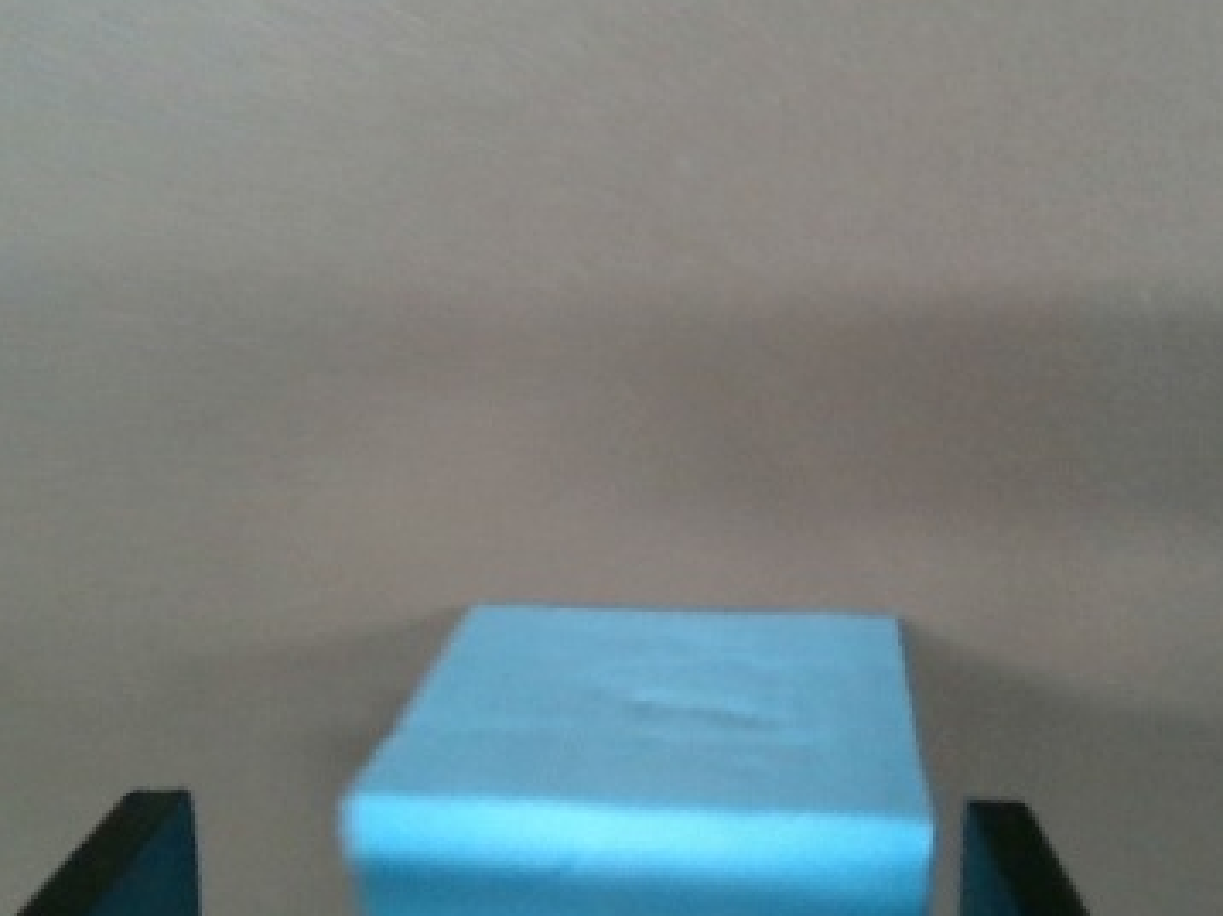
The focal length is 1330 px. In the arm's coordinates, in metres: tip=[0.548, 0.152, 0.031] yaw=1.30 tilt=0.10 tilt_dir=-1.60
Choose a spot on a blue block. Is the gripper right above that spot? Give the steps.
Blue block: at (643, 832)
Going straight down, the gripper lands at: (590, 832)
Error right in the image: about 0.011 m
Error up in the image: about 0.013 m
Image right, in the arm's axes = (cos(yaw), sin(yaw)) = (cos(1.30), sin(1.30)) = (0.267, 0.964)
Image up, in the arm's axes = (-sin(yaw), cos(yaw)) = (-0.964, 0.267)
Move = error right * image right + error up * image up = 0.011 * (0.267, 0.964) + 0.013 * (-0.964, 0.267) = (-0.010, 0.014) m
Target = tip + move = (0.548, 0.152) + (-0.010, 0.014) = (0.538, 0.166) m
Length of the move = sqrt((-0.010)^2 + 0.014^2) = 0.017 m
Lined up (within 0.02 m)? 0.017 < 0.02, so yes
